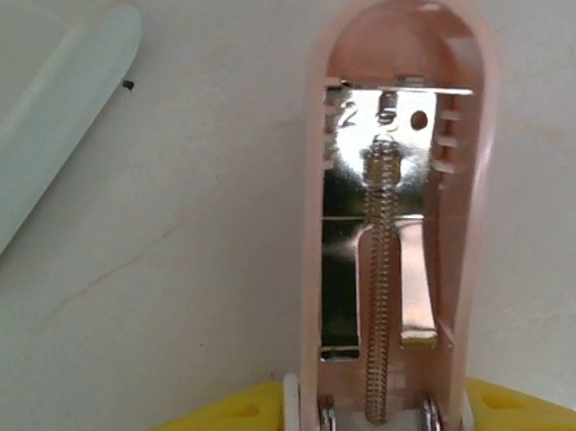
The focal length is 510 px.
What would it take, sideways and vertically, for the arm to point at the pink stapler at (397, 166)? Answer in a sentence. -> Go 0.003 m right and 0.047 m up.
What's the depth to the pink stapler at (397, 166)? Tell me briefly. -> 0.072 m, roughly.
